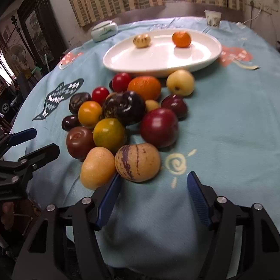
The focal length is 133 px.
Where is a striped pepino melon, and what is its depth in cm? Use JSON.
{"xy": [138, 163], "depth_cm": 10.2}
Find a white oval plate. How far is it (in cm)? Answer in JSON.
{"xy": [156, 58], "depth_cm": 23.9}
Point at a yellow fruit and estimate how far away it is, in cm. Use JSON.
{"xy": [97, 168], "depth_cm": 10.3}
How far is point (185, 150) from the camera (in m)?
0.137
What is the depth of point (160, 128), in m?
0.121
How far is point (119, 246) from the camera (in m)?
0.091
